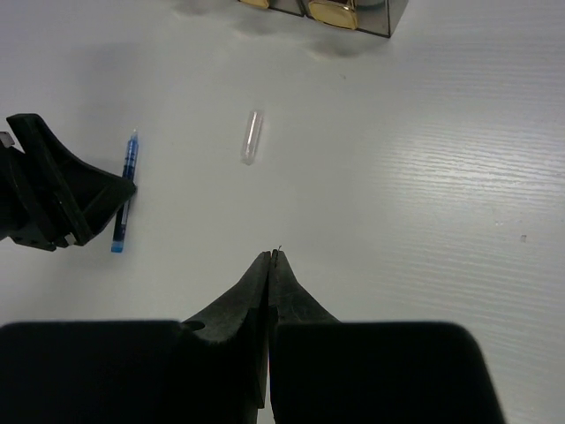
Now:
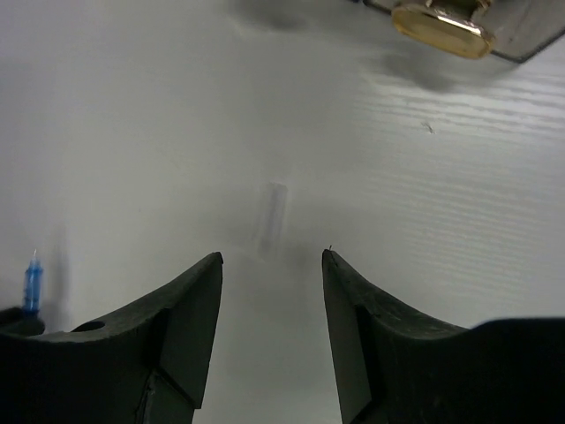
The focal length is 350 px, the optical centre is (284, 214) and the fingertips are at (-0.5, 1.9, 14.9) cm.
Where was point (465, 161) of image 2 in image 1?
[366, 93]
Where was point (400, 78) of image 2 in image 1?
[326, 53]
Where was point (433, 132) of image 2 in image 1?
[347, 79]
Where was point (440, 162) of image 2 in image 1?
[351, 96]
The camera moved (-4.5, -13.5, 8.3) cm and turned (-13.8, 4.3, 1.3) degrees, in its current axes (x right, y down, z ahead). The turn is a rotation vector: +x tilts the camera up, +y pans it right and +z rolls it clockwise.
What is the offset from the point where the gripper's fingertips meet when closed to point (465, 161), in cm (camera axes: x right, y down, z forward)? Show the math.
Match in image 1: (366, 93)
Lens distortion: small
Without the rotation = (366, 93) rotated by (13.8, -4.3, -1.3) degrees = (343, -11)
Shift in y = -11 - 161 = -172 px
Pixels from centre = -11 - 214 = -225 px
Depth = (focal length × move down - pixels from centre × move ahead) / shift = (350 × (-13.5) - (-225) × 8.3) / (-172) = (-4725 - (-1867.5)) / (-172) = -2857.5 / (-172) = 16.6 cm
Right of the camera = (x - centre x) × depth / focal length = (465 - 284) × 16.6 / 350 = 8.6 cm
Down from the camera = (y - centre y) × depth / focal length = (161 - 214) × 16.6 / 350 = -2.5 cm
Offset = (right, down, depth) - fingertips = (8.6, -2.5, 16.6) - (-0.5, 1.9, 14.9) = (9.1, -4.4, 1.7) cm
Between the fingers? no
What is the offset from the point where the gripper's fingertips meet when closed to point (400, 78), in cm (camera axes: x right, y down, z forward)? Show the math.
Match in image 1: (326, 53)
Lens distortion: small
Without the rotation = (326, 53) rotated by (13.8, -4.3, -1.3) degrees = (299, -64)
Shift in y = -64 - 78 = -142 px
Pixels from centre = -64 - 214 = -278 px
Depth = (focal length × move down - pixels from centre × move ahead) / shift = (350 × (-13.5) - (-278) × 8.3) / (-142) = (-4725 - (-2307.4)) / (-142) = -2417.6 / (-142) = 17.0 cm
Right of the camera = (x - centre x) × depth / focal length = (400 - 284) × 17.0 / 350 = 5.6 cm
Down from the camera = (y - centre y) × depth / focal length = (78 - 214) × 17.0 / 350 = -6.6 cm
Offset = (right, down, depth) - fingertips = (5.6, -6.6, 17.0) - (-0.5, 1.9, 14.9) = (6.1, -8.5, 2.1) cm
Between the fingers? no
